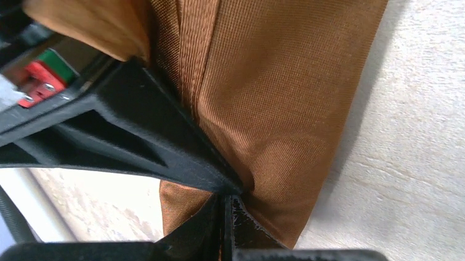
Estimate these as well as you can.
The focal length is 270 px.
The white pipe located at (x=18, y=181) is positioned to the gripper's left.
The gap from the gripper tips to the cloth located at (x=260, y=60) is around 83 millimetres.
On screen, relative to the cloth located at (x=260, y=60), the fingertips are lower.
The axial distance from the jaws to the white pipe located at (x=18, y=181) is 98 millimetres.
